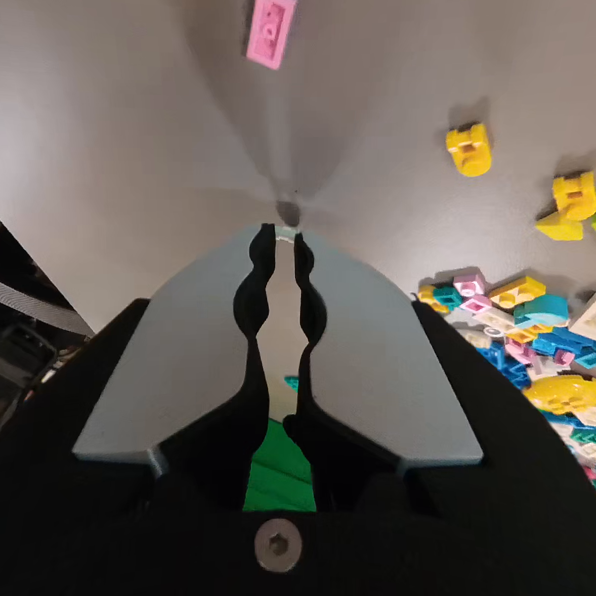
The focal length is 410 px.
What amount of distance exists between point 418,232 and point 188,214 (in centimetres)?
9.3

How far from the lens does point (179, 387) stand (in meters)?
0.074

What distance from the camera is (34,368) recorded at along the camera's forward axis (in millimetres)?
2194

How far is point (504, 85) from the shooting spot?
0.280ft

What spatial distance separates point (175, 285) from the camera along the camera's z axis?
0.097 meters

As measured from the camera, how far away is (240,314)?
0.300 ft

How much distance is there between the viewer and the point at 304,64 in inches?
3.70

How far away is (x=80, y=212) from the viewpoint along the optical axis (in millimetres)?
196

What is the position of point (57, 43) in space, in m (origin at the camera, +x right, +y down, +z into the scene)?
(-0.070, -0.074, 0.109)

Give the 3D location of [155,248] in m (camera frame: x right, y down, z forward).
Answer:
(-0.075, -0.027, 0.206)

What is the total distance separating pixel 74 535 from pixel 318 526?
3.2 centimetres

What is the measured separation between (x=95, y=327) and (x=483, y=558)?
412 millimetres

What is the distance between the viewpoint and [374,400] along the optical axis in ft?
0.243

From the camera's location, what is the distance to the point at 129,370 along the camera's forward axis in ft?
0.252

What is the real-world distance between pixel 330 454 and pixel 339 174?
81 millimetres

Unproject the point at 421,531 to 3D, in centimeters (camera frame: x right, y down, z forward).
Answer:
(1.5, 2.8, 5.4)
